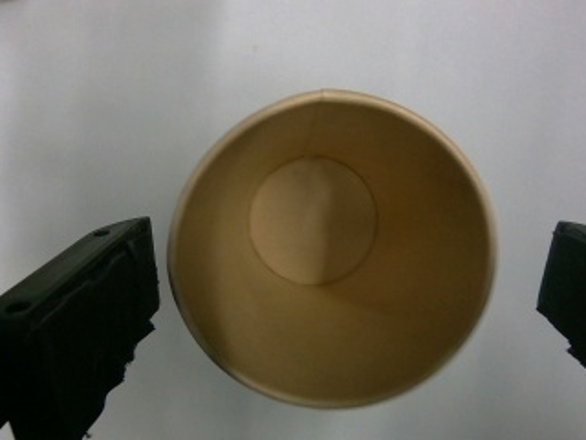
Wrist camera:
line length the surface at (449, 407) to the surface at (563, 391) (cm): 5.6
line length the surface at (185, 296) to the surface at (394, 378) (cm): 5.2
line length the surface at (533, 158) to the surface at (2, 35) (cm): 22.3
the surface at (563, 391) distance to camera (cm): 18.1
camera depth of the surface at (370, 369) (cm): 10.0
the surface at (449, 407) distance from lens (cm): 18.0
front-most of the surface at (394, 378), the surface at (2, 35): surface at (394, 378)
